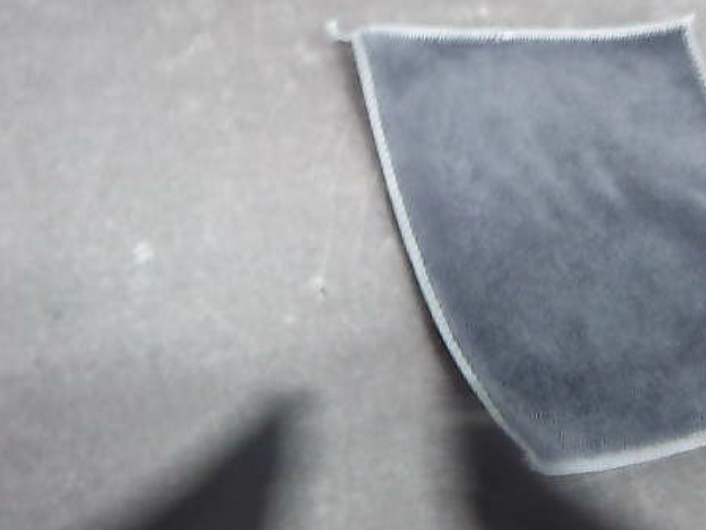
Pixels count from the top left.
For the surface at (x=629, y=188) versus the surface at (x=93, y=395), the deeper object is the surface at (x=629, y=188).
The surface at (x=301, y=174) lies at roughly 13.9in from the camera.
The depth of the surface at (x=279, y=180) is 13.8in.
